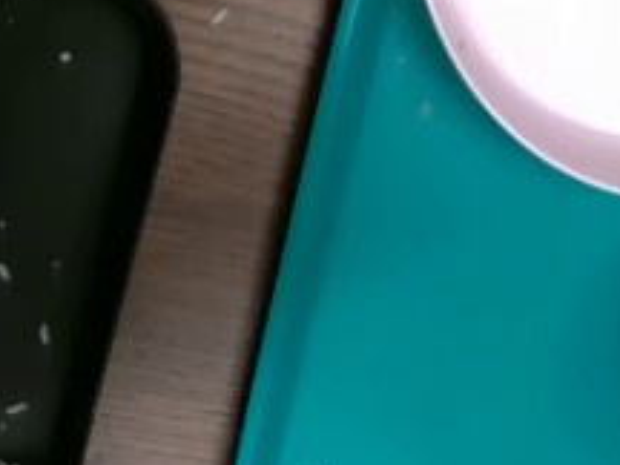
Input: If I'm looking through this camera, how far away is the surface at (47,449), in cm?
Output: Its depth is about 29.9 centimeters.
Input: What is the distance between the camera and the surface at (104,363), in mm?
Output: That's 289 millimeters.
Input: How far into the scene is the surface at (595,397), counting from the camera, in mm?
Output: Looks like 324 millimeters.
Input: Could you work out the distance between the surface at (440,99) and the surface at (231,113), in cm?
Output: roughly 6.4 centimeters
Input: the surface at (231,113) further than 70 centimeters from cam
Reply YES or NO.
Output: NO
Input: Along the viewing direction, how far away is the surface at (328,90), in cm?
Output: 26.9 centimeters from the camera.
